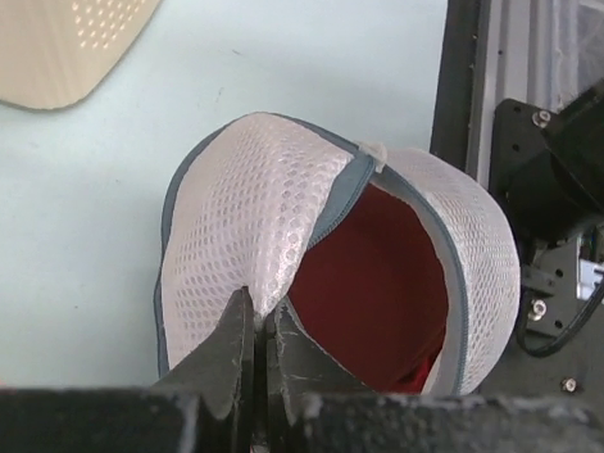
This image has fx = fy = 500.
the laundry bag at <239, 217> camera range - 149mm.
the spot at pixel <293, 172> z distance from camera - 146mm.
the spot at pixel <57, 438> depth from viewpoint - 31mm.
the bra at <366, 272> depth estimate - 197mm.
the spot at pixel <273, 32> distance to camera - 432mm.
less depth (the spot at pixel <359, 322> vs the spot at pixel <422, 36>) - The spot at pixel <359, 322>.
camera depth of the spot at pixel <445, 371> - 162mm.
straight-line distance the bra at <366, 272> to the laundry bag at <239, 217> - 69mm.
